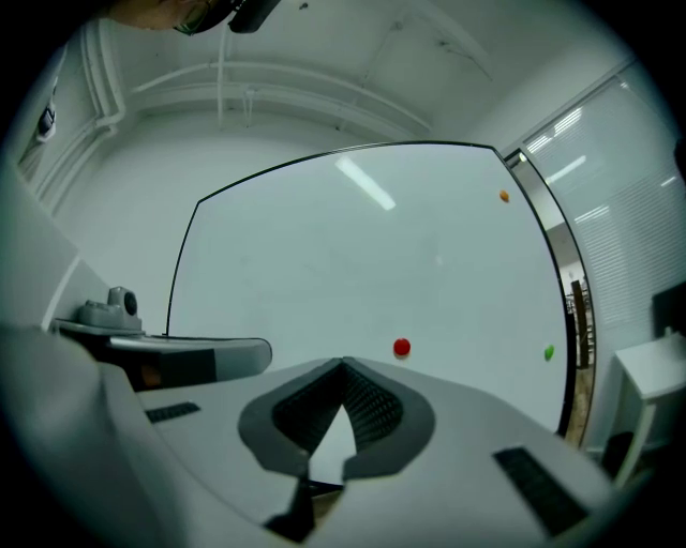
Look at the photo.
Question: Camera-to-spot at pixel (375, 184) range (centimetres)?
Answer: 37.6 cm

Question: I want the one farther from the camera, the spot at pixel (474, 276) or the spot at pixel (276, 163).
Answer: The spot at pixel (276, 163)

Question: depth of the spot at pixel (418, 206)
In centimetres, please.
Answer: 33.8 cm

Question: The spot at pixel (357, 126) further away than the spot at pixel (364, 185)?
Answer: Yes

